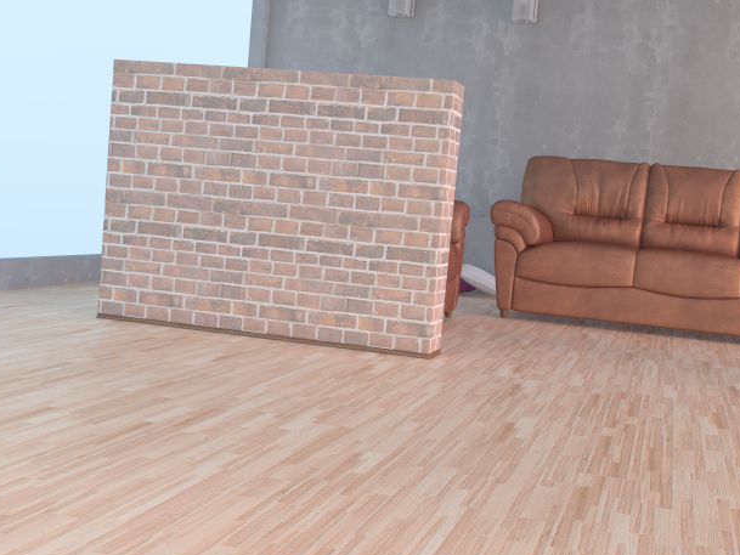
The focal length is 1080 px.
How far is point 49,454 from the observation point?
224cm

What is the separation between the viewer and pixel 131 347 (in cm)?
376

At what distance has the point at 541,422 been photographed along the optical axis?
3047 millimetres

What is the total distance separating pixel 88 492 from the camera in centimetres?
199

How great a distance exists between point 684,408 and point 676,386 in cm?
48

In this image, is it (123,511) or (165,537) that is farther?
(123,511)

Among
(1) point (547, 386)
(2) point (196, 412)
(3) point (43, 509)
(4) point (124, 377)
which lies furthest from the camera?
(1) point (547, 386)

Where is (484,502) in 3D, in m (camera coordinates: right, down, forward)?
(0.23, 0.45, 2.15)

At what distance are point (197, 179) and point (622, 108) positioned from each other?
4.00 meters

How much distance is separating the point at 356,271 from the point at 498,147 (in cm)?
373

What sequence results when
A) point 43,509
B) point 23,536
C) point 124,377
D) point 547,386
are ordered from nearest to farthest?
point 23,536 < point 43,509 < point 124,377 < point 547,386

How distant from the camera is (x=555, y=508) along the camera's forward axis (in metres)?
2.15

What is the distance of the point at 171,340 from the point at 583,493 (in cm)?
212

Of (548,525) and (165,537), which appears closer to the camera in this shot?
(165,537)

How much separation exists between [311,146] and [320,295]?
1.91 ft

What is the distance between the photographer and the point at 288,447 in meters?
2.48

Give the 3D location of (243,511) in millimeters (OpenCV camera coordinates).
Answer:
(-229, 426, 1953)

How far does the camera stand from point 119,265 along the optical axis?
4453 mm

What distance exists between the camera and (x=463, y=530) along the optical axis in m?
1.95

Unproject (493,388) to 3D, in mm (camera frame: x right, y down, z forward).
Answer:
(413, 368, 3568)

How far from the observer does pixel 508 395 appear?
11.3ft

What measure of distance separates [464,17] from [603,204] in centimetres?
200

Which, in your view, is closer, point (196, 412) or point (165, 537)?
point (165, 537)
